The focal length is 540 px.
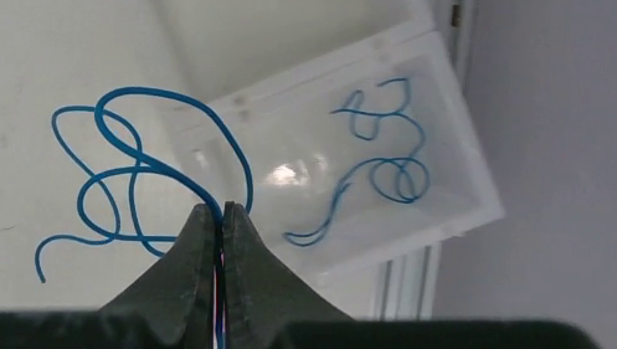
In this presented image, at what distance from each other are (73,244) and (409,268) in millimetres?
260

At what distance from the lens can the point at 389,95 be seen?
40.4cm

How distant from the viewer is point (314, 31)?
0.393 meters

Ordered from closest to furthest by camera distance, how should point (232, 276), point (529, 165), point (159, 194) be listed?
point (232, 276)
point (529, 165)
point (159, 194)

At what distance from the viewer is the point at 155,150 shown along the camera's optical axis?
1.294 feet

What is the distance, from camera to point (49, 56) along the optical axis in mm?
375

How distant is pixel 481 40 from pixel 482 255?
156mm

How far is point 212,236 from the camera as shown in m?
0.112

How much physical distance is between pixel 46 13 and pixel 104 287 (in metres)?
0.216

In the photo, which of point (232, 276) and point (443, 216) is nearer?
point (232, 276)

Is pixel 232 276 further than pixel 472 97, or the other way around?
pixel 472 97

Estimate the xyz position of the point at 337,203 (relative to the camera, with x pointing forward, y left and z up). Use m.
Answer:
(0.412, -0.020, -0.021)

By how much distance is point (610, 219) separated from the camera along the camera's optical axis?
0.993 ft

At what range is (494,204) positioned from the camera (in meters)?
0.348

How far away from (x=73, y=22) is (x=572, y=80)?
33.2 centimetres

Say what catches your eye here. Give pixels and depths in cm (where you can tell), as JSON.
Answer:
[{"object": "blue cable", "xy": [133, 158]}, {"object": "tray", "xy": [472, 174], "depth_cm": 34.7}]

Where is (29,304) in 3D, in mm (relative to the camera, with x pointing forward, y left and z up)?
(401, 221, -104)

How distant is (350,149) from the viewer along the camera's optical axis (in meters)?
0.408
